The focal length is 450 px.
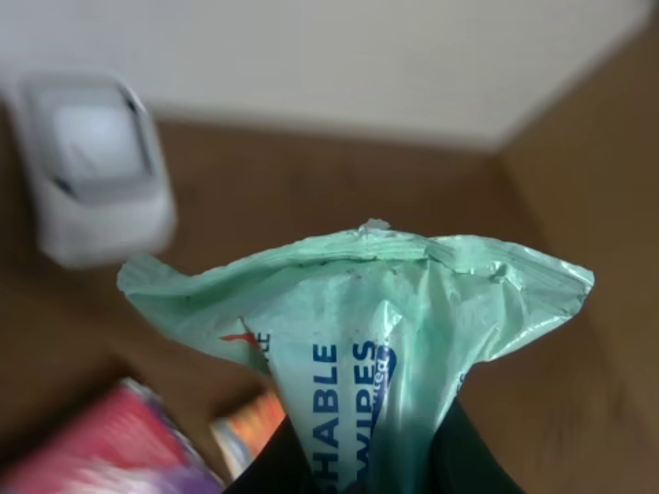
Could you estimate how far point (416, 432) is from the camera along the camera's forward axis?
0.07 m

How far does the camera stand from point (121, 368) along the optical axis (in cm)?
36.3

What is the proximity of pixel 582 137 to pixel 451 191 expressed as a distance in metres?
0.30

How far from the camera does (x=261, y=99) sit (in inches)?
20.91

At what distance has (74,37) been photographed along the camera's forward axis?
1.234 ft

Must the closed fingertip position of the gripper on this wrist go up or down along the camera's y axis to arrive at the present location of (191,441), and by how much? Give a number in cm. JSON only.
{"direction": "down", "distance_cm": 12.0}

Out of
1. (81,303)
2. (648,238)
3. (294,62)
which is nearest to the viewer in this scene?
(81,303)

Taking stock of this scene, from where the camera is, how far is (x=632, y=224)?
75.6cm

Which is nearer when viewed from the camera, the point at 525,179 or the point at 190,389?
the point at 190,389

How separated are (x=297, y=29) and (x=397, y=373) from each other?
0.45 metres

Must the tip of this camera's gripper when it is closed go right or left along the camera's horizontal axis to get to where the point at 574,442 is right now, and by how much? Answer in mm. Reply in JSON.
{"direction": "right", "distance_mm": 355}

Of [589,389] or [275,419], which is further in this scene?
[589,389]

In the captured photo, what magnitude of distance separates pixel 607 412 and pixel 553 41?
24.19 inches

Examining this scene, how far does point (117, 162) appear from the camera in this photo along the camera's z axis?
360 mm

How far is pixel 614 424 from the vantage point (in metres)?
0.71

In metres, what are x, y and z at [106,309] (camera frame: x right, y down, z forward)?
(-0.179, 0.050, 0.377)

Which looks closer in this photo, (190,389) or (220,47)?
(190,389)

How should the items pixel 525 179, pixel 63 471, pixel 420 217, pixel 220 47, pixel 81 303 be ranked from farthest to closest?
pixel 525 179, pixel 420 217, pixel 220 47, pixel 81 303, pixel 63 471

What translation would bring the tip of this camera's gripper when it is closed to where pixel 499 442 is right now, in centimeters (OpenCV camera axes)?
(20.6, 21.4, 44.8)

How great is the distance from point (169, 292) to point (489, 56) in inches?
25.87

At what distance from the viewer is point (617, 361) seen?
2.582 ft

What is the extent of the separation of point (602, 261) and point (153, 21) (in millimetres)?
814

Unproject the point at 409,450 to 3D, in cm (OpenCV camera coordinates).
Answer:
(1.2, 3.1, 6.6)

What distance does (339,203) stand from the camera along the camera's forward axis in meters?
0.59

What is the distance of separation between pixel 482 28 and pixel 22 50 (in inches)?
19.30

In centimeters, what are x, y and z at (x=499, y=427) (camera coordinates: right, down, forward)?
(21.9, 23.3, 55.5)

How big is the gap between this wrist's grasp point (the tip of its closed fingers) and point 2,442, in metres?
0.32
